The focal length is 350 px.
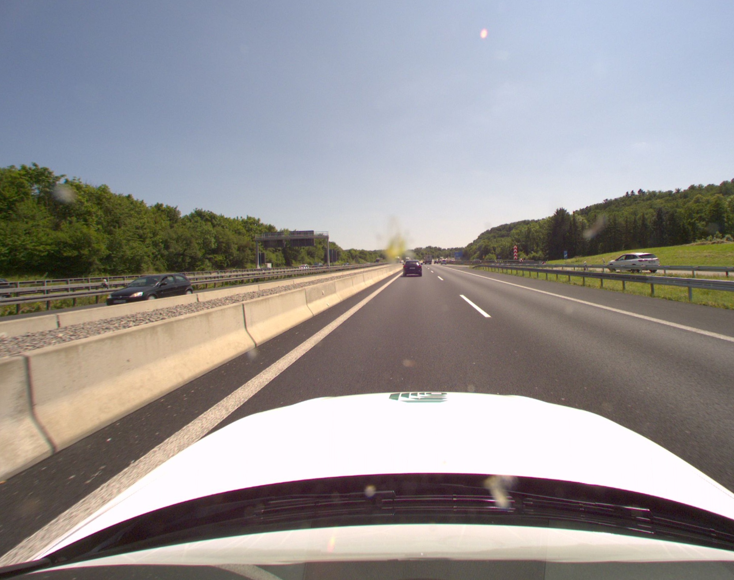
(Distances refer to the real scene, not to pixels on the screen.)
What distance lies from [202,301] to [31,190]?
153ft

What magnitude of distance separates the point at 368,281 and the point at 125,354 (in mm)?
18121

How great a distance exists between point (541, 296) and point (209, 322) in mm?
12006

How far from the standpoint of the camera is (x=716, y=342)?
5.47 m

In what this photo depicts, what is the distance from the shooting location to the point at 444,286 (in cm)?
1936

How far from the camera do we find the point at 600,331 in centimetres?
676

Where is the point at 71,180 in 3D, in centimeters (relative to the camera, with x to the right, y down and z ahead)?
(-3839, -1456, 5151)

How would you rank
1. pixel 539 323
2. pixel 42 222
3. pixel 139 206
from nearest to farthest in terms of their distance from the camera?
pixel 539 323 < pixel 42 222 < pixel 139 206

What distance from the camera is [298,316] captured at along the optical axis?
9.29 metres

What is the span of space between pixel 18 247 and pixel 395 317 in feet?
151

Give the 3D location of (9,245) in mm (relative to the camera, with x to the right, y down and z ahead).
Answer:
(-35199, -4660, 40430)

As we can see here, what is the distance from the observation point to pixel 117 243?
5035 centimetres

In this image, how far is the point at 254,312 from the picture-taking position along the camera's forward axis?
7304mm

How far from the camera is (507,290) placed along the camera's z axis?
54.2ft

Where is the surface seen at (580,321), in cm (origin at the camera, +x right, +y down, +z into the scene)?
(506, 74, 785)

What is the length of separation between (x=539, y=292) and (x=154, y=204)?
2721 inches

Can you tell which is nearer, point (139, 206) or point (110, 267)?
point (110, 267)

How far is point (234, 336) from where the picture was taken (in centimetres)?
642

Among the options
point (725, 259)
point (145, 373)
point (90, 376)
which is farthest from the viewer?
point (725, 259)

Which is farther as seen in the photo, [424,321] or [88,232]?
[88,232]

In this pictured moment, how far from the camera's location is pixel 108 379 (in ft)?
13.4

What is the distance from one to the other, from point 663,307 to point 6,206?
56354 mm

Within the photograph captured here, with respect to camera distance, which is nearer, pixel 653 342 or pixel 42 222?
pixel 653 342
